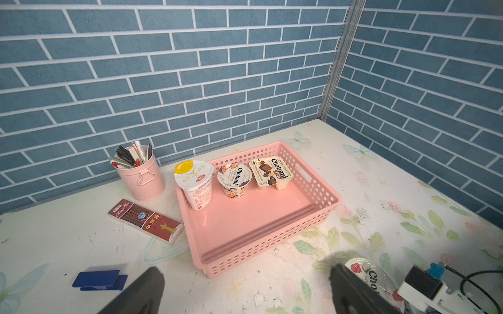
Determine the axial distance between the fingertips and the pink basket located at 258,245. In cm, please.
18.6 centimeters

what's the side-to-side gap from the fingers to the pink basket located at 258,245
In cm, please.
right 2.6 centimeters

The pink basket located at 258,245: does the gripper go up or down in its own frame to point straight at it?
down

